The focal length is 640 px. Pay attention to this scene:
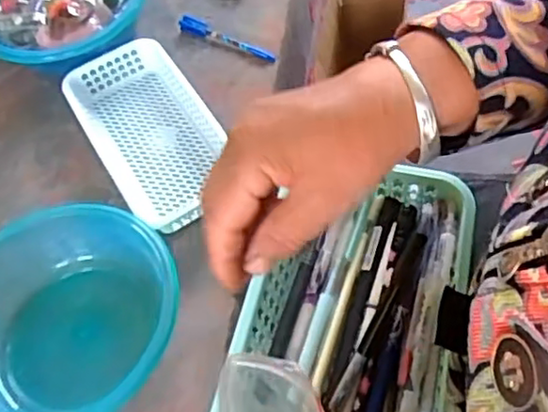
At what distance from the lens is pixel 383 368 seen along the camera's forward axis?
39.5cm

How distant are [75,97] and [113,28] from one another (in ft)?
0.335

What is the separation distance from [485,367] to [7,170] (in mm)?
737

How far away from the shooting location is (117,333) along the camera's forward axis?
692 millimetres

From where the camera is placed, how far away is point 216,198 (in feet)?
0.974

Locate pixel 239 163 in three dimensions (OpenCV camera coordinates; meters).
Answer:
(-0.014, -0.020, 0.287)

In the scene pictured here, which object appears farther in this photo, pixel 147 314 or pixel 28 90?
pixel 28 90

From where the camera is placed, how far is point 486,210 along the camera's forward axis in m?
0.454

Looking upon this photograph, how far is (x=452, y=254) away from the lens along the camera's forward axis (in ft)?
1.319

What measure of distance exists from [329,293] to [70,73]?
1.860 ft

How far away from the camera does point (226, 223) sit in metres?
0.299

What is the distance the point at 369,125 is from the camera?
0.278m

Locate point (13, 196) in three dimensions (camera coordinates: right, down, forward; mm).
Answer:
(-305, -18, 828)

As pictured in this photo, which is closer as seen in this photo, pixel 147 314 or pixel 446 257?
pixel 446 257

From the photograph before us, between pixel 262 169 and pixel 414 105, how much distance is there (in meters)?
0.075

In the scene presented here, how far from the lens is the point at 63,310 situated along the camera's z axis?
0.730 meters

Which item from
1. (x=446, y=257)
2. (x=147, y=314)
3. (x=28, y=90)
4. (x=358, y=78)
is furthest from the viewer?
(x=28, y=90)

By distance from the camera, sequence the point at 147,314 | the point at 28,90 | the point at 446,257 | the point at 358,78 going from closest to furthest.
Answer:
1. the point at 358,78
2. the point at 446,257
3. the point at 147,314
4. the point at 28,90

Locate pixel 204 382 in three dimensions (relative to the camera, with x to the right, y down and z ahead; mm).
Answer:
(-63, 169, 684)

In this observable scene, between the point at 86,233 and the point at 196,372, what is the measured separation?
185 mm

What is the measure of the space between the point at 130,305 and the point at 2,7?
1.497ft

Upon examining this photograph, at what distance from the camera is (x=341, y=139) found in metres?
0.278
